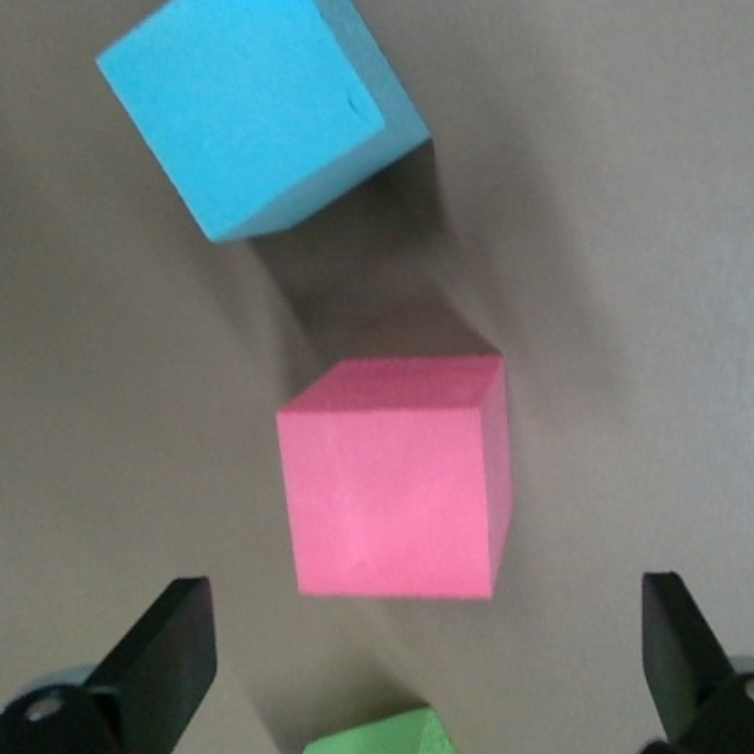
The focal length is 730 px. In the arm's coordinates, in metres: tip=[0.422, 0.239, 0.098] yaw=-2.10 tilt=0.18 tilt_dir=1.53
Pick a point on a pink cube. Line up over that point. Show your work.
Pink cube: at (394, 445)
Where the gripper would land: (461, 499)
Gap right in the picture ≈ -0.019 m
Gap up in the picture ≈ 0.016 m
Picture right, in the arm's axes = (cos(yaw), sin(yaw)) = (cos(-2.10), sin(-2.10)) = (-0.505, -0.863)
Picture up, in the arm's axes = (-sin(yaw), cos(yaw)) = (0.863, -0.505)
Move = gap right * picture right + gap up * picture up = -0.019 * (-0.505, -0.863) + 0.016 * (0.863, -0.505) = (0.023, 0.008) m
Target = tip + move = (0.422, 0.239) + (0.023, 0.008) = (0.445, 0.247) m
Distance to move = sqrt(0.023^2 + 0.008^2) = 0.024 m
Lined up before the move (within 0.02 m)? 0.024 >= 0.02, so no
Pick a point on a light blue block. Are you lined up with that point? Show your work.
Light blue block: at (257, 83)
Where the gripper would land: (461, 499)
Gap right in the picture ≈ -0.052 m
Gap up in the picture ≈ 0.114 m
Picture right, in the arm's axes = (cos(yaw), sin(yaw)) = (cos(-2.10), sin(-2.10)) = (-0.505, -0.863)
Picture up, in the arm's axes = (-sin(yaw), cos(yaw)) = (0.863, -0.505)
Move = gap right * picture right + gap up * picture up = -0.052 * (-0.505, -0.863) + 0.114 * (0.863, -0.505) = (0.125, -0.013) m
Target = tip + move = (0.422, 0.239) + (0.125, -0.013) = (0.547, 0.226) m
Distance to move = sqrt(0.125^2 + (-0.013)^2) = 0.126 m
Lined up (within 0.02 m)? 0.126 >= 0.02, so no
